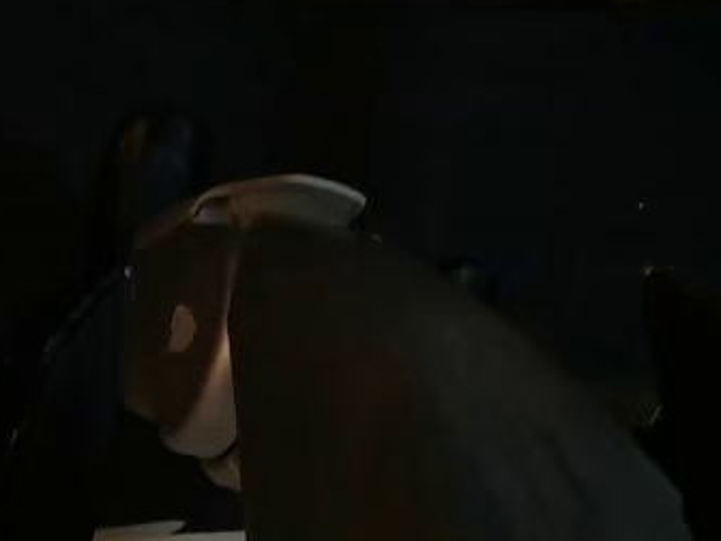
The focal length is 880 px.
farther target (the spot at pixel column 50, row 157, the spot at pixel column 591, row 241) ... The spot at pixel column 591, row 241.
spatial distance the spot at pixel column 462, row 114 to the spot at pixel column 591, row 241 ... 155 millimetres.
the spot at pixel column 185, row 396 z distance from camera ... 257 millimetres.
